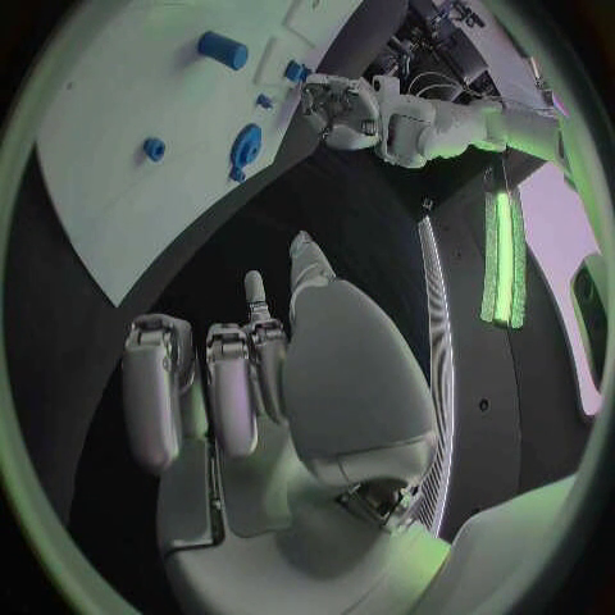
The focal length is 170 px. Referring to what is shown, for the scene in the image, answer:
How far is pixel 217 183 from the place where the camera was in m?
0.219

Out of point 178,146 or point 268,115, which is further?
point 268,115

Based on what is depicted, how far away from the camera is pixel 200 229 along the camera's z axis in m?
0.274

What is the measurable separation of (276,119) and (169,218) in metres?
0.224

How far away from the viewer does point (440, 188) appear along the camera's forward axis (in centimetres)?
204.2

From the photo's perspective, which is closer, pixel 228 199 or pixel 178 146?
pixel 178 146

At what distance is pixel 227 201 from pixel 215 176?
4.23 inches

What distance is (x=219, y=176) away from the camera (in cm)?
21.2

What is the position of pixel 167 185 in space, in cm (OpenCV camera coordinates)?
(-13.8, -9.9, 12.7)

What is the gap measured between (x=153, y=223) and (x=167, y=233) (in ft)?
0.124

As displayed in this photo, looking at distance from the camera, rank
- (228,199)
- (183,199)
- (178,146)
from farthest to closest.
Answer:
(228,199), (183,199), (178,146)

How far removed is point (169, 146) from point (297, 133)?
0.392 metres

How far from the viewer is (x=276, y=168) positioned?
426 millimetres

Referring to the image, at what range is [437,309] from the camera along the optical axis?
1504 millimetres

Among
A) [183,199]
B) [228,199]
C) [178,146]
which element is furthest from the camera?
[228,199]

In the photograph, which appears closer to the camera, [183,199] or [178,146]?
[178,146]

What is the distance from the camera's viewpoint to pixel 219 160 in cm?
18.7

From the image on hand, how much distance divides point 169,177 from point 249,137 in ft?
0.411

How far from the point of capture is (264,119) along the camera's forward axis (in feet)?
0.683

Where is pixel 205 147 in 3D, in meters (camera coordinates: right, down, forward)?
(-0.111, -0.145, 0.147)

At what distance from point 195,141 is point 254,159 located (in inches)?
4.89

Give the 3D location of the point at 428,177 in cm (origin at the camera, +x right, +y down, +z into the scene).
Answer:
(202.9, -167.0, 205.6)

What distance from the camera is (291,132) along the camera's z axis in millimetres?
339
